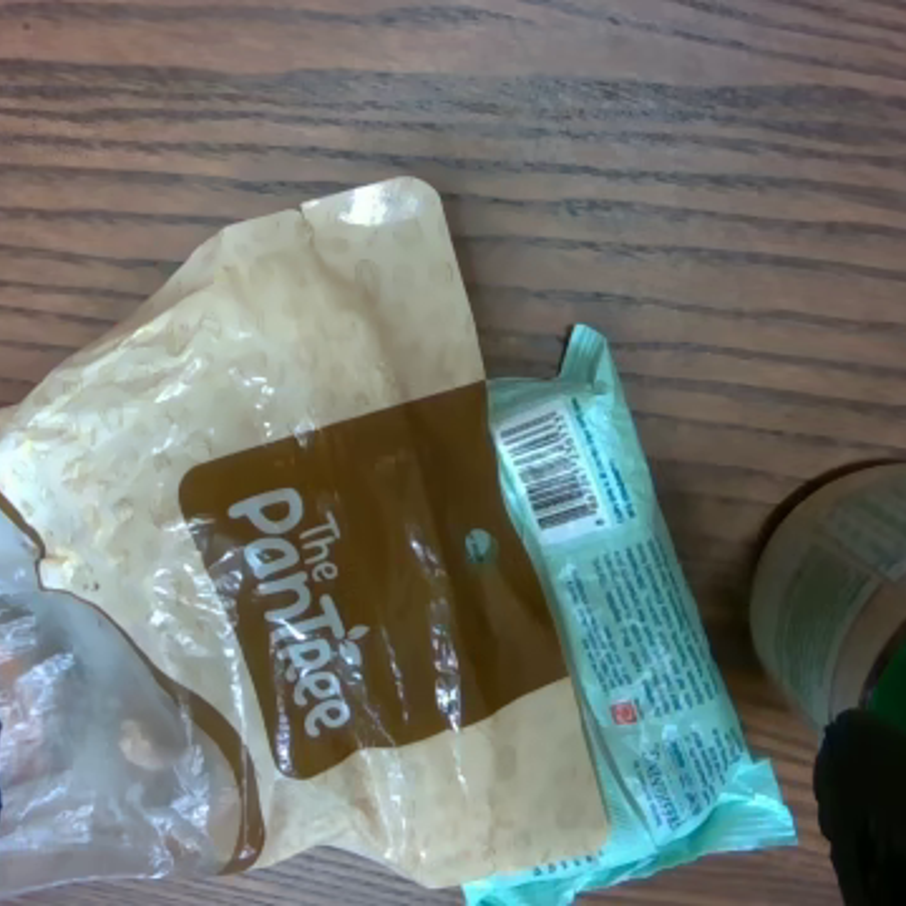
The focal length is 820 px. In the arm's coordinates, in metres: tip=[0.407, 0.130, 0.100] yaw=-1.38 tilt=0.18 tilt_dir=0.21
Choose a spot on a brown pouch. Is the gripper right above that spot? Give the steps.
Brown pouch: pixel (310, 580)
Going straight down, the gripper lands at: (430, 540)
Gap right in the picture ~ -0.023 m
Gap up in the picture ~ -0.007 m
Picture right, in the arm's axes = (cos(yaw), sin(yaw)) = (cos(-1.38), sin(-1.38)) = (0.190, -0.982)
Picture up, in the arm's axes = (-sin(yaw), cos(yaw)) = (0.982, 0.190)
Move = gap right * picture right + gap up * picture up = -0.023 * (0.190, -0.982) + (-0.007) * (0.982, 0.190) = (-0.011, 0.021) m
Goal = tip + move = (0.407, 0.130) + (-0.011, 0.021) = (0.396, 0.151) m
Distance to move = sqrt((-0.011)**2 + 0.021**2) = 0.024 m
Lined up (within 0.02 m)? 0.024 >= 0.02, so no
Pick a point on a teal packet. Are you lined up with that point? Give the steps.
Teal packet: pixel (640, 658)
Going straight down, the gripper lands at: (430, 540)
Gap right in the picture ~ 0.047 m
Gap up in the picture ~ -0.031 m
Picture right, in the arm's axes = (cos(yaw), sin(yaw)) = (cos(-1.38), sin(-1.38)) = (0.190, -0.982)
Picture up, in the arm's axes = (-sin(yaw), cos(yaw)) = (0.982, 0.190)
Move = gap right * picture right + gap up * picture up = 0.047 * (0.190, -0.982) + (-0.031) * (0.982, 0.190) = (-0.022, -0.052) m
Goal = tip + move = (0.407, 0.130) + (-0.022, -0.052) = (0.385, 0.078) m
Distance to move = sqrt((-0.022)**2 + (-0.052)**2) = 0.056 m
Lined up (within 0.02 m)? 0.056 >= 0.02, so no
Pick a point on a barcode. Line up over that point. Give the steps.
Barcode: pixel (559, 466)
Going straight down, the gripper lands at: (430, 540)
Gap right in the picture ~ 0.027 m
Gap up in the picture ~ 0.012 m
Picture right, in the arm's axes = (cos(yaw), sin(yaw)) = (cos(-1.38), sin(-1.38)) = (0.190, -0.982)
Picture up, in the arm's axes = (-sin(yaw), cos(yaw)) = (0.982, 0.190)
Move = gap right * picture right + gap up * picture up = 0.027 * (0.190, -0.982) + 0.012 * (0.982, 0.190) = (0.017, -0.024) m
Goal = tip + move = (0.407, 0.130) + (0.017, -0.024) = (0.424, 0.106) m
Distance to move = sqrt(0.017**2 + (-0.024)**2) = 0.029 m
Lined up before the move (within 0.02 m)? 0.029 >= 0.02, so no
